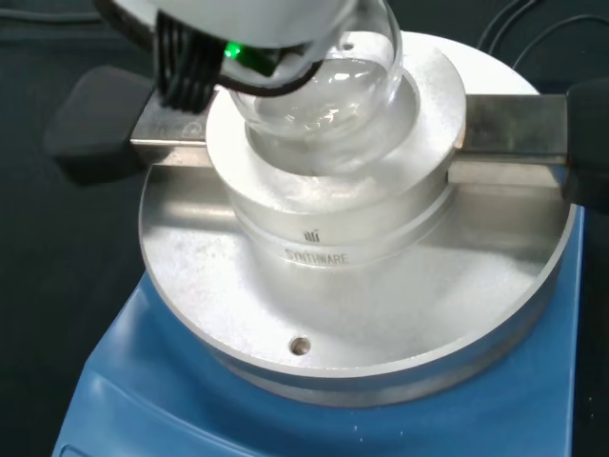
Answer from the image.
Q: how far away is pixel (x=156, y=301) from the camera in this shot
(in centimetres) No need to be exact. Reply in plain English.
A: Pixel (x=156, y=301) is at a depth of 22 cm.
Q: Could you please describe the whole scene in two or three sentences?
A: A round silver metal holder with two black-ended handles sits on a blue base against a dark background. A clear, rounded glass vessel rests in the opening at the center of the metal holder. Part of a white and black device with a small green light is visible at the top.
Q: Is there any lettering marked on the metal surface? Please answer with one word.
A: Yes
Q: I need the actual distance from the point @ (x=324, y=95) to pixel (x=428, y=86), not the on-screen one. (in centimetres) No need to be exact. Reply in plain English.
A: The distance of the point @ (x=324, y=95) from pixel (x=428, y=86) is about 4 cm.
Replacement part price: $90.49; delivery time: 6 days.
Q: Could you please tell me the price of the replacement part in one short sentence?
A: The replacement part costs $90.49.
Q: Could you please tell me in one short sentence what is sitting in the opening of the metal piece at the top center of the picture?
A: It is a clear, rounded glass vessel.
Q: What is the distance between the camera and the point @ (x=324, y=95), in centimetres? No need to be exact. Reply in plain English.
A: Measured from the camera, the point @ (x=324, y=95) is 14 cm away.
